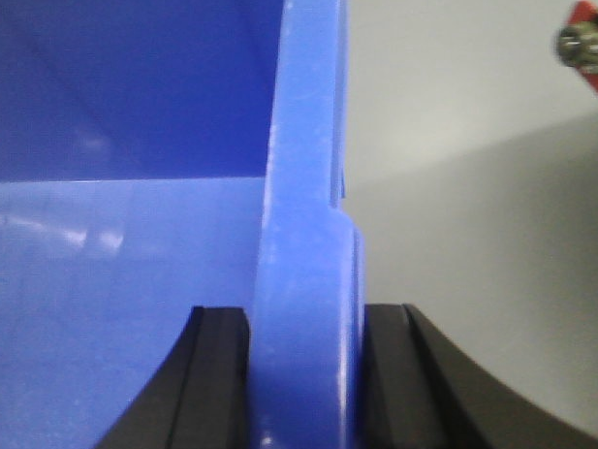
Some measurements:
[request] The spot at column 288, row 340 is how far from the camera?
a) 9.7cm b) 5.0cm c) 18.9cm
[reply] a
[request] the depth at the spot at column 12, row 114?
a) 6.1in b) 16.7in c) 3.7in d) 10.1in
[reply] d
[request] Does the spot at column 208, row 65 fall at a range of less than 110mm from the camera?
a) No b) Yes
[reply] a
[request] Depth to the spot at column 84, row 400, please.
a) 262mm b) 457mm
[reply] a
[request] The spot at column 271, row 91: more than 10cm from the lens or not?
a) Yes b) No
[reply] a
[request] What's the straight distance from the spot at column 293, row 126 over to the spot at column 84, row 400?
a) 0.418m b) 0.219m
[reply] b
